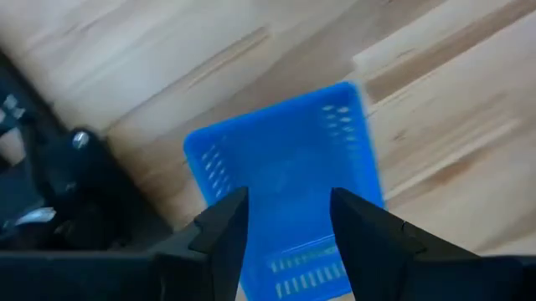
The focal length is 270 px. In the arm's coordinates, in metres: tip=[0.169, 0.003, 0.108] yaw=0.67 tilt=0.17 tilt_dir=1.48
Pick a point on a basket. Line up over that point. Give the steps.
Basket: pixel (289, 150)
Spot straight below the gripper: (266, 143)
Gap right in the image ≈ 0.020 m
Gap up in the image ≈ -0.007 m
Image right, in the arm's axes = (cos(yaw), sin(yaw)) = (cos(0.67), sin(0.67)) = (0.784, 0.621)
Image up, in the arm's axes = (-sin(yaw), cos(yaw)) = (-0.621, 0.784)
Move = gap right × image right + gap up × image up = 0.020 × (0.784, 0.621) + (-0.007) × (-0.621, 0.784) = (0.020, 0.007) m
Target = tip + move = (0.169, 0.003) + (0.020, 0.007) = (0.189, 0.010) m
Distance to move = √(0.020² + 0.007²) = 0.021 m
Lined up already (within 0.02 m)? 0.021 ≥ 0.02, so no
